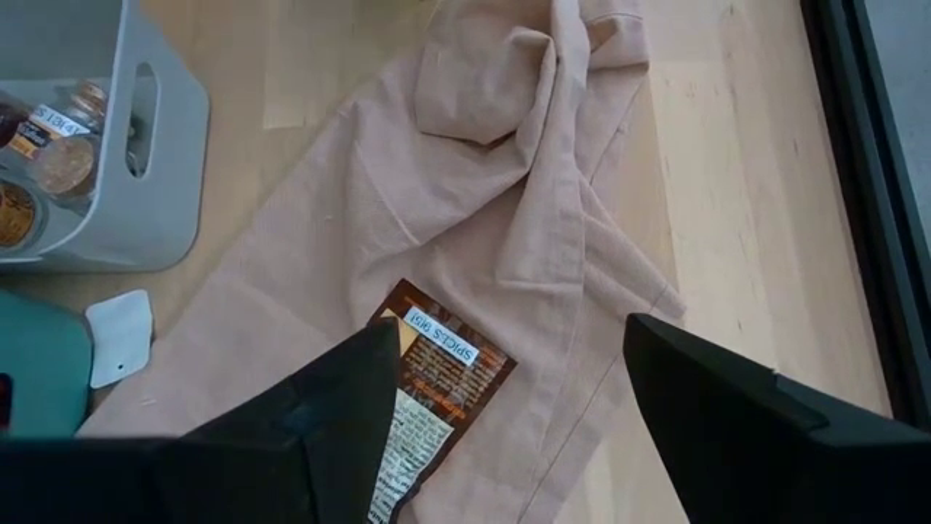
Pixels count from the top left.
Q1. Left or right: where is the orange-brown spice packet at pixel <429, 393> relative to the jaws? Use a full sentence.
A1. The orange-brown spice packet at pixel <429, 393> lies to the gripper's left.

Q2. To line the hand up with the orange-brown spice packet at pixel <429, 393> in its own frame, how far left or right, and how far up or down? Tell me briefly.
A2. Go 29 mm left and 91 mm down.

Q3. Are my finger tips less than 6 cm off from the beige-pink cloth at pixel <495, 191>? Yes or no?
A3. No.

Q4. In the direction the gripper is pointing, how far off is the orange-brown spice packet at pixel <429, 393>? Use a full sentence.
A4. Moving straight along its axis, the tool tip reaches the level of the orange-brown spice packet at pixel <429, 393> after 105 mm.

